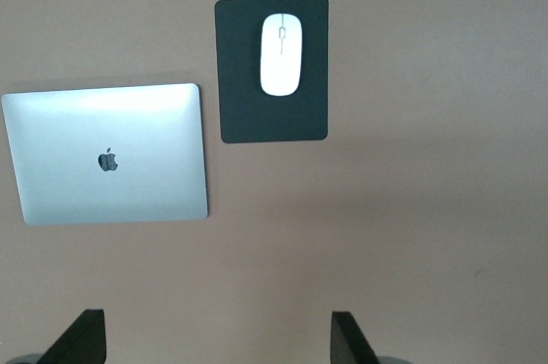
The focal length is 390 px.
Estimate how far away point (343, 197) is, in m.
0.616
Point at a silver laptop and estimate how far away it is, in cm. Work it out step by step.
Location: (112, 154)
Opposite edges: (13, 161), (202, 150)
Span in pixels = √((202 − 13)² + (161 − 150)²) = 189 px
True span ≈ 30.4 cm
Depth = focal length × true span ÷ span in pixels = 390 × 30.4 ÷ 189 = 62.7 cm
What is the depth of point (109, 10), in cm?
55.9
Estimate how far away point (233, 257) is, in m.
0.643
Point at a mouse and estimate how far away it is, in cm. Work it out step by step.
Location: (281, 36)
Opposite edges: (279, 96), (282, 13)
Span in pixels = √((282 − 279)² + (96 − 13)²) = 83 px
True span ≈ 11.4 cm
Depth = focal length × true span ÷ span in pixels = 390 × 11.4 ÷ 83 = 53.6 cm
